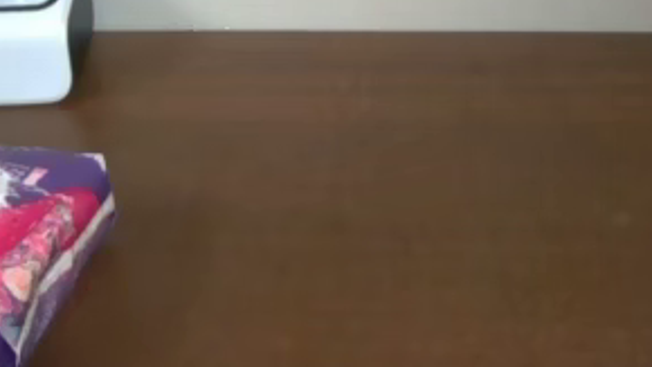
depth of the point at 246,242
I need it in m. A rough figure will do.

roughly 0.39 m

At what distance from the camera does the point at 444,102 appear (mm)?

roughly 516 mm

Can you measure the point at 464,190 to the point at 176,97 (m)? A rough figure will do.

roughly 0.22 m

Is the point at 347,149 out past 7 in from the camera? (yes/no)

yes

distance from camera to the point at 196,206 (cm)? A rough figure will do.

roughly 42 cm

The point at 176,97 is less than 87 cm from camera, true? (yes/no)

yes

